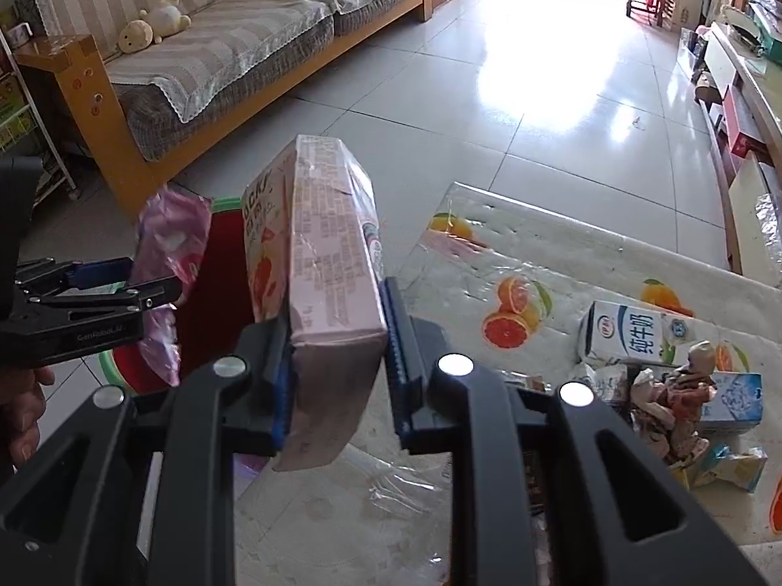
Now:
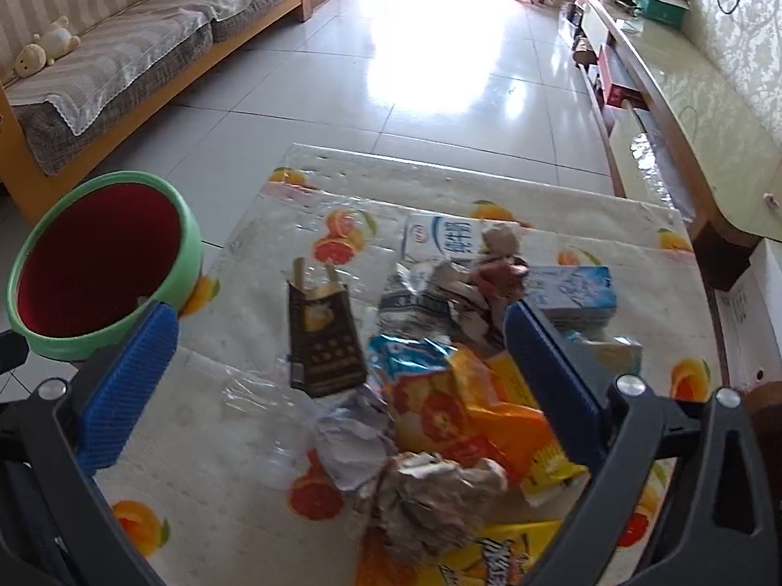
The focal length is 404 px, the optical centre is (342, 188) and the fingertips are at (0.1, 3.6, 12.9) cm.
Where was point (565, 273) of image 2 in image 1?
[727, 380]
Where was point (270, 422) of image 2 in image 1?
[420, 527]
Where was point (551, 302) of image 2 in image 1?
[714, 414]
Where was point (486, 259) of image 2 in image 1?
[684, 380]
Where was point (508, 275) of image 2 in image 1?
[703, 400]
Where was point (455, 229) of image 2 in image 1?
[639, 324]
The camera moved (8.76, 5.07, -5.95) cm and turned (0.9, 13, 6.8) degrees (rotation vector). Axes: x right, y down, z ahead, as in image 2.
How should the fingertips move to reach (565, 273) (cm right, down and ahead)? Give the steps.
Same point in image 1: (727, 380)
Lens distortion: too large to triangulate
Depth by eye: about 30.5 cm
Right of the camera: about 19.2 cm
Down from the camera: about 7.3 cm
From the fingertips = (right, down, depth) - fingertips = (19.2, 7.3, 30.5) - (0.1, 3.6, 12.9) = (19.1, 3.7, 17.6) cm
Would closing now pinch that exact spot? no
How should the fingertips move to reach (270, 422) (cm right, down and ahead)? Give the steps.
Same point in image 1: (420, 527)
Lens distortion: too large to triangulate
Depth by eye: about 26.4 cm
Right of the camera: about -5.4 cm
Down from the camera: about 17.7 cm
From the fingertips = (right, down, depth) - fingertips = (-5.4, 17.7, 26.4) - (0.1, 3.6, 12.9) = (-5.5, 14.1, 13.5) cm
Would closing now pinch that exact spot? no
